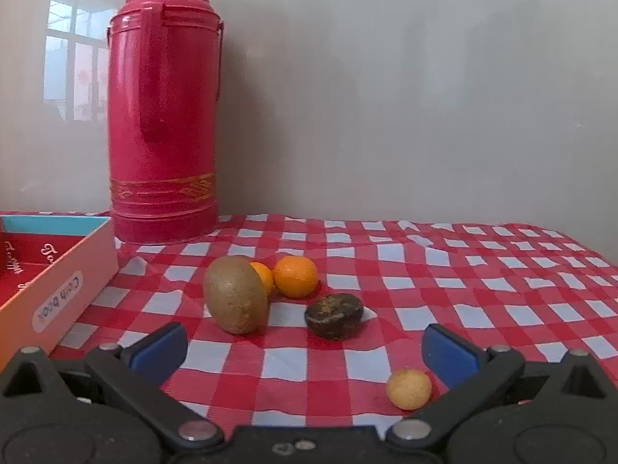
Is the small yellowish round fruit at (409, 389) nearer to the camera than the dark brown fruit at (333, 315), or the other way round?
The small yellowish round fruit
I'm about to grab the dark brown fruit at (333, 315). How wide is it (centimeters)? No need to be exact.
4 cm
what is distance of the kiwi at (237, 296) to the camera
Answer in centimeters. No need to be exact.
24 cm
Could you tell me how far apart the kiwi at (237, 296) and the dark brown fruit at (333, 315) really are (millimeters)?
68 mm
